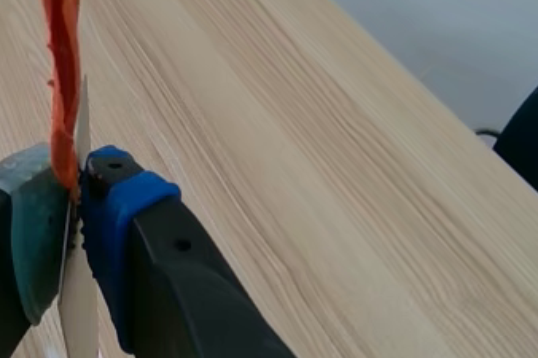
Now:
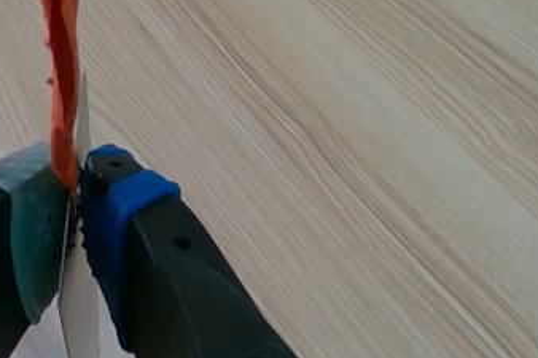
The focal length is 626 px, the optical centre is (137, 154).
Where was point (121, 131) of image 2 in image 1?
hidden
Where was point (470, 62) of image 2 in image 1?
[426, 223]
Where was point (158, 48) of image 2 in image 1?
[168, 174]
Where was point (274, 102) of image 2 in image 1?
[263, 238]
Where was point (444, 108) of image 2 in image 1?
[402, 262]
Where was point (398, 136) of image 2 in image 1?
[362, 282]
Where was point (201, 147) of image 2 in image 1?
hidden
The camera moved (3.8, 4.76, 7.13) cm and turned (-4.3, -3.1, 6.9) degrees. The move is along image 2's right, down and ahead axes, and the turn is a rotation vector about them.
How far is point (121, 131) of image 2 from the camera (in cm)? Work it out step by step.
In image 1: hidden, so can't triangulate
Estimated depth: about 39.7 cm
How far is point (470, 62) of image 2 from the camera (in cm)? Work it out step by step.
In image 1: (426, 223)
Lens distortion: small
With the camera's turn undone = (426, 223) rotated by (4.3, 3.1, -6.9) degrees = (471, 139)
Disparity in y = 139 - 62 = 77 px
Pixels from centre = 139 - 154 = -15 px
Depth = (focal length * move down - pixels from centre * move ahead) / disparity = (626 * 4.76 - (-15) * 7.13) / 77 = (2979.76 - (-106.95)) / 77 = 3086.71 / 77 = 40.1 cm
